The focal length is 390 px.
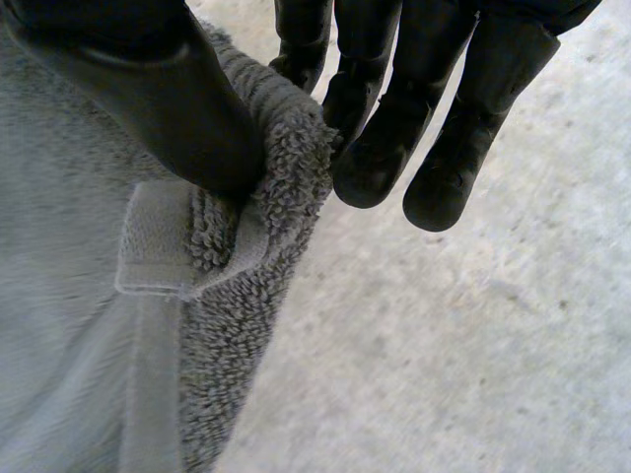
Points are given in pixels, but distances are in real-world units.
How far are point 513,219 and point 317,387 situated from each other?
37.1 cm

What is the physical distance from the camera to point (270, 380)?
1.853ft

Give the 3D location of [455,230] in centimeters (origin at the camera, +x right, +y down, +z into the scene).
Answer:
(21.0, -0.5, 57.0)

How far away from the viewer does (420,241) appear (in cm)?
57.5

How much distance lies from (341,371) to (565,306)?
0.316 m

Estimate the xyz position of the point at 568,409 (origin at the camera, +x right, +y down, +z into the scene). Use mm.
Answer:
(325, 224, 488)

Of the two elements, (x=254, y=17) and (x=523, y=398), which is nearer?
(x=523, y=398)

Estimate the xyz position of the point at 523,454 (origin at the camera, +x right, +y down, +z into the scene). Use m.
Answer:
(0.266, 0.279, 0.485)

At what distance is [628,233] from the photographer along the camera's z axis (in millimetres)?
526

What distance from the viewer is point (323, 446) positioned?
0.529m

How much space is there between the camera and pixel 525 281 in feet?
1.756

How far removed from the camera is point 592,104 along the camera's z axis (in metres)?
0.578

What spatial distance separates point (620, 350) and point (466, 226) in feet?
0.804

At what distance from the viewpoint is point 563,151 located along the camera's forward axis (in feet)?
1.871

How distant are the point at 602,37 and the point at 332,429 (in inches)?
28.28

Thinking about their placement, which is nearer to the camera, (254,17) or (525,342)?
(525,342)

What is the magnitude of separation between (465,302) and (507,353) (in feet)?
0.274

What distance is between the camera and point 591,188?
55.0cm

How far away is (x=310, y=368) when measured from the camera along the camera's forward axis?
55.9 cm

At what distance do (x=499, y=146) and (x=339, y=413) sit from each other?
459 mm
